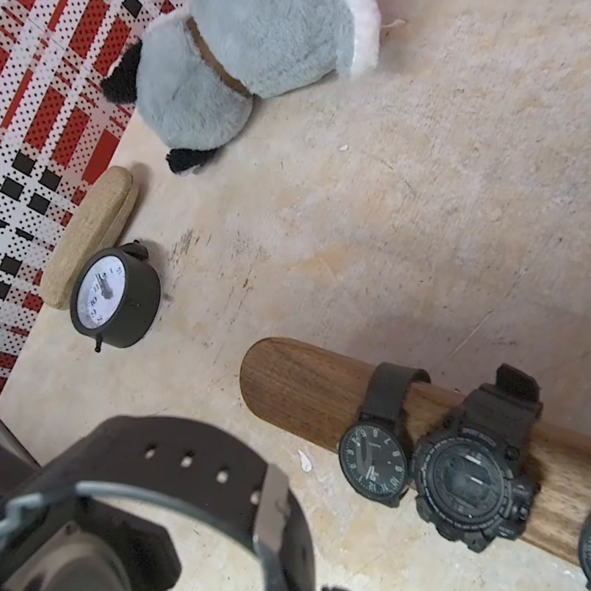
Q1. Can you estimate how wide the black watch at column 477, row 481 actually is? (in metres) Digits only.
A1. 0.046

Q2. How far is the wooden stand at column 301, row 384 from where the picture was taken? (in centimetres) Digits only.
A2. 28.5

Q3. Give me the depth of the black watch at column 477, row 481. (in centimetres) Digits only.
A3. 21.4

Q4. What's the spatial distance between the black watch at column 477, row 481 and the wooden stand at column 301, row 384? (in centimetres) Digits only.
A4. 10.9

